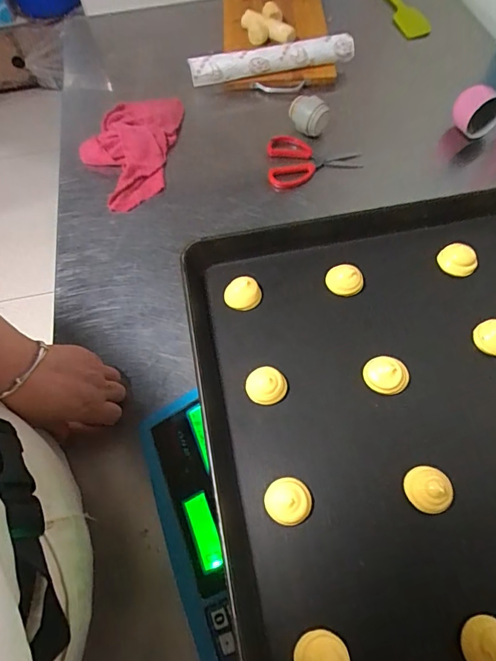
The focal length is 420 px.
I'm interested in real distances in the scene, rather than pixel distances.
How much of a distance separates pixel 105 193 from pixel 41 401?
0.37 meters

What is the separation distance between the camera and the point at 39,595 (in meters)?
0.26

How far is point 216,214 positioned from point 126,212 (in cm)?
13.3

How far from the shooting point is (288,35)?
71.3 cm

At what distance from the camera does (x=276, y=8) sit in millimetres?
704

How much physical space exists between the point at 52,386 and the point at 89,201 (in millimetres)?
352

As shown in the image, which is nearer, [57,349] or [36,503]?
[36,503]

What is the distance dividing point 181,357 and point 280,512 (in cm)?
24.7

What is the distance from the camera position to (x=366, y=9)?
30.48 inches

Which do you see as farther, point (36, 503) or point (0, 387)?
point (0, 387)

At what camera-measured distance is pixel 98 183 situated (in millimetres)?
660

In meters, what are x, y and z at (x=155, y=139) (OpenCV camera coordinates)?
(-0.149, -0.308, 0.682)

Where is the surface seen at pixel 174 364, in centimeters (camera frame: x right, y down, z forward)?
(-8.6, 4.0, 50.0)

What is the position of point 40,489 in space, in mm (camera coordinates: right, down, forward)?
(-148, 114, 303)

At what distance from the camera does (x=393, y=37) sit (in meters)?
0.76

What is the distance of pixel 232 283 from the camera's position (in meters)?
0.39

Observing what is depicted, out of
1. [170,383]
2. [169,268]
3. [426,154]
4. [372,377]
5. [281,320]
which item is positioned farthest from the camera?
[426,154]

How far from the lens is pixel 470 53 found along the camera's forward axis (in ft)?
2.41

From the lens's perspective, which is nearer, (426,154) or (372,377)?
(372,377)

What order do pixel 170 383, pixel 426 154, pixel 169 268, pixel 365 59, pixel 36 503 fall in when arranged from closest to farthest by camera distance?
pixel 36 503
pixel 170 383
pixel 169 268
pixel 426 154
pixel 365 59

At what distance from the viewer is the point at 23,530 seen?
0.27 metres

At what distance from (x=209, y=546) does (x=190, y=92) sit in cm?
67.8

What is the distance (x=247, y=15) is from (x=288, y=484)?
2.446 ft
